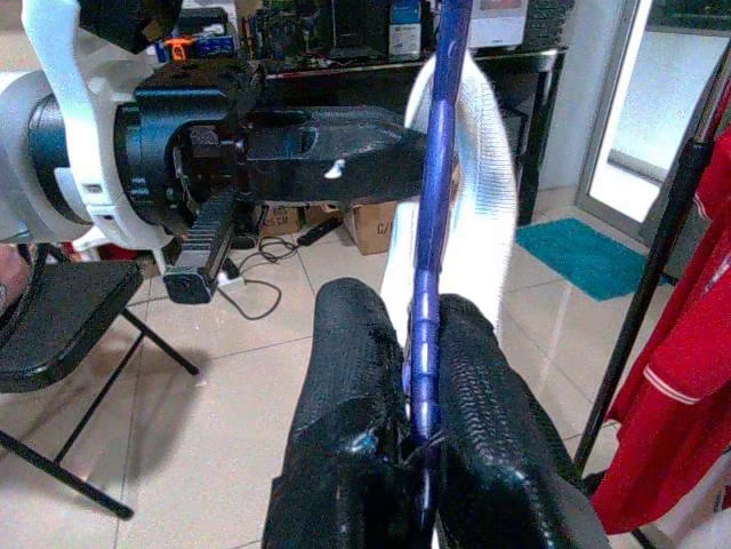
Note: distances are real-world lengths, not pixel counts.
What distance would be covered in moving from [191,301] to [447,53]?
10.0cm

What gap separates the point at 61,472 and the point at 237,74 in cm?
100.4

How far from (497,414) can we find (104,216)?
0.141 meters

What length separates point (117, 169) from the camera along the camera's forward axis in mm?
146

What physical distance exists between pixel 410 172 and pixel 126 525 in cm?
105.7

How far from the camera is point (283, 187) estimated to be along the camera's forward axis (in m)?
0.145

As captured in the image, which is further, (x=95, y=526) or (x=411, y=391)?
(x=95, y=526)

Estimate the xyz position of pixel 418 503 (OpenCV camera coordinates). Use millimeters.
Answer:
(7, 31, 61)

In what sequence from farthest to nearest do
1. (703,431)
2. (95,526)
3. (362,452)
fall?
(95,526) > (703,431) > (362,452)

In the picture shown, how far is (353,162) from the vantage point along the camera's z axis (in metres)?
0.140

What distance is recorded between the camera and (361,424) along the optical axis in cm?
5.8

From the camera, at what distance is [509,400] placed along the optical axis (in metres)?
0.064

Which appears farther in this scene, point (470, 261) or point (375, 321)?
point (470, 261)

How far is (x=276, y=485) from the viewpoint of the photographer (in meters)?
0.062

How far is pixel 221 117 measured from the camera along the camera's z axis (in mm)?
136

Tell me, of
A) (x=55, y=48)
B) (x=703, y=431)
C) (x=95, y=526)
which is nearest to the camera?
(x=55, y=48)

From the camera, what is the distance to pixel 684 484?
58.4 cm

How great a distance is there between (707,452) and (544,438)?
2.114ft

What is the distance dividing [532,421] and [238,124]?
12.0cm

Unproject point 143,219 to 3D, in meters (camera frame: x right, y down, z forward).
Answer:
(-0.074, -0.017, 0.157)

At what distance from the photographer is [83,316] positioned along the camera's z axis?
0.856 meters

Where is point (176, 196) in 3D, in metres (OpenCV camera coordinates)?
(-0.058, -0.023, 0.145)

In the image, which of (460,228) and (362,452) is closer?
(362,452)
